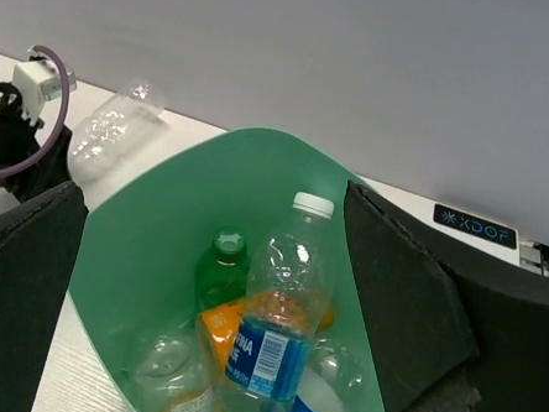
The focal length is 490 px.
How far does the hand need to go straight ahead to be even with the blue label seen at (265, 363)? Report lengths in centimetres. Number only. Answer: 1.3
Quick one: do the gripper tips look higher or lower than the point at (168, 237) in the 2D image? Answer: higher
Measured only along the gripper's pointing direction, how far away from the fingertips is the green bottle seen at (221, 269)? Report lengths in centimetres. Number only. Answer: 10.2
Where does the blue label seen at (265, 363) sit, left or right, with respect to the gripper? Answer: right
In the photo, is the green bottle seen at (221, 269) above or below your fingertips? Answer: below
